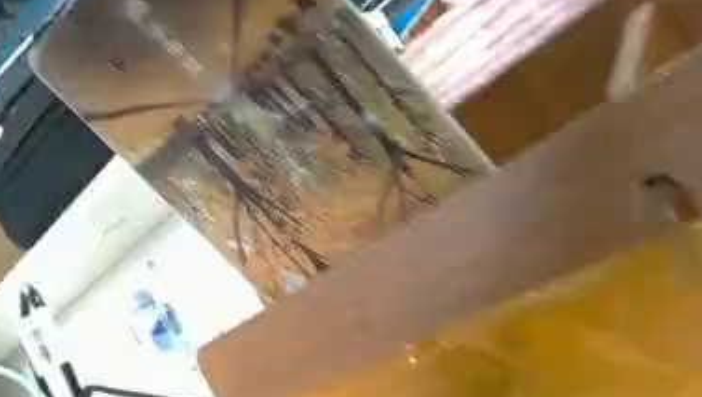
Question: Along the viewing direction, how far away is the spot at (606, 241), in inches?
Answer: 3.5 inches

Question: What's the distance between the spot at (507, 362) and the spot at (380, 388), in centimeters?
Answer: 2.2 centimeters

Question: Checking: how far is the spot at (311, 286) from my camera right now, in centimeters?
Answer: 12.2 centimeters

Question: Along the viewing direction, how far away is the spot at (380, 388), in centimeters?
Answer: 11.9 centimeters

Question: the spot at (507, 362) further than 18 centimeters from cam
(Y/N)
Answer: N

